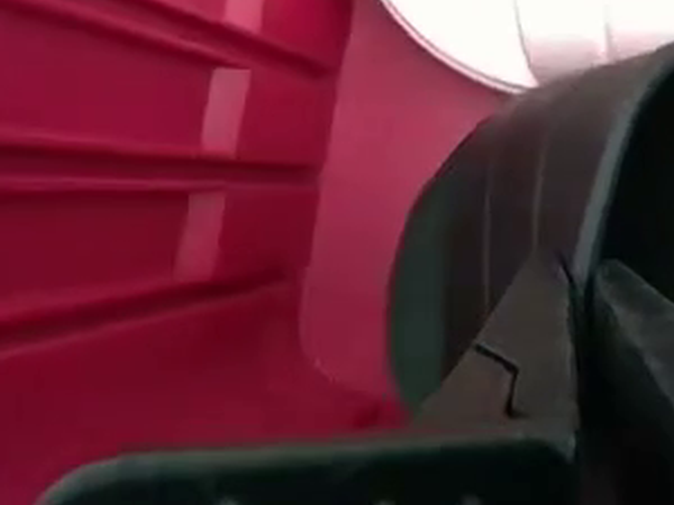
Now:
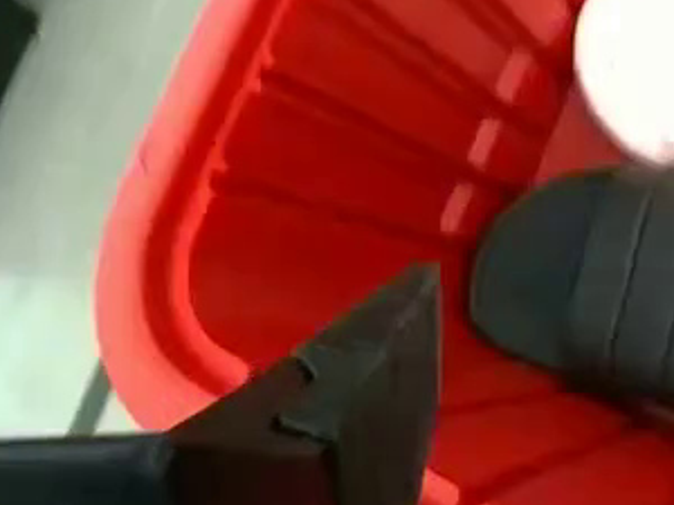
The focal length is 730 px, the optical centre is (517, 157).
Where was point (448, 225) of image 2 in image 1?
[193, 268]
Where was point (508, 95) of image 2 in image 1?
[249, 19]
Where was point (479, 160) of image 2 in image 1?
[225, 144]
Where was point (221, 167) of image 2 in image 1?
out of view
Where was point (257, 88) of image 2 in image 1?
out of view
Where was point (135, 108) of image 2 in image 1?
out of view
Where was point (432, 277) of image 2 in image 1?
on the gripper
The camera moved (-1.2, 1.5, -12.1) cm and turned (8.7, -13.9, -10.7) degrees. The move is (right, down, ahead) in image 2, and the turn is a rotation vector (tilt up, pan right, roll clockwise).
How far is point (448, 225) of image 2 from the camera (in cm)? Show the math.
In image 1: (193, 268)
Lens distortion: small
Corrected for the turn = (193, 268) rotated by (-8.7, 13.9, 10.7) degrees = (357, 328)
Shift in y = 328 - 225 = 103 px
Pixels from centre = 328 - 157 = 171 px
Depth = (focal length * move down - pixels from centre * move ahead) / shift = (730 * 1.5 - 171 * (-12.1)) / 103 = (1095 - (-2069.1)) / 103 = 3164.1 / 103 = 30.7 cm
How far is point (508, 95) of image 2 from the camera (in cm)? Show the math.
In image 1: (249, 19)
Lens distortion: small
Corrected for the turn = (249, 19) rotated by (-8.7, 13.9, 10.7) degrees = (457, 108)
Shift in x = 457 - 508 = -51 px
Pixels from centre = 457 - 517 = -60 px
Depth = (focal length * move right - pixels from centre * move ahead) / shift = (730 * (-1.2) - (-60) * (-12.1)) / (-51) = (-876 - 726) / (-51) = -1602 / (-51) = 31.4 cm
